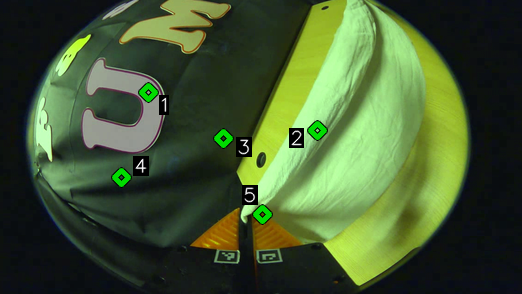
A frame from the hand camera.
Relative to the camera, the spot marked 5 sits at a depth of 4.5 inches.
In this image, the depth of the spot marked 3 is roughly 19.4 inches.
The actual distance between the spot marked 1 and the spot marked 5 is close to 16.8 inches.
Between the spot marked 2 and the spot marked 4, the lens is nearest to the spot marked 2.
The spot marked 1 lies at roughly 11.6 inches from the camera.
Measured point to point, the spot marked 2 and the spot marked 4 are 21.8 inches apart.
